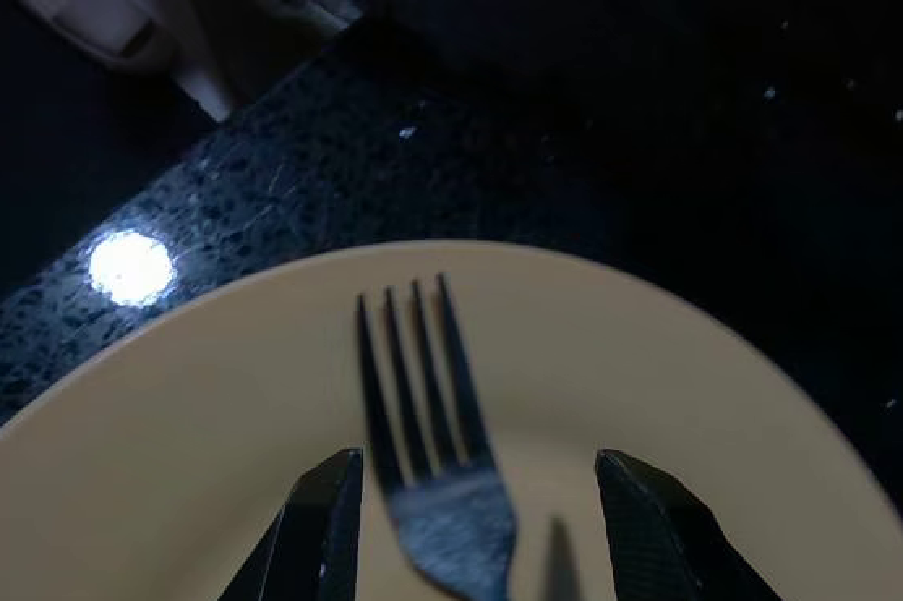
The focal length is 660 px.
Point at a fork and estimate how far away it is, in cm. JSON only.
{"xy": [451, 514], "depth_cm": 12.4}
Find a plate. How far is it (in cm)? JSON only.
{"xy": [73, 558], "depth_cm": 10.2}
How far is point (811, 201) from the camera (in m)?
0.195
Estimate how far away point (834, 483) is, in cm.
13.0
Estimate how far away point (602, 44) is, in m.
0.195
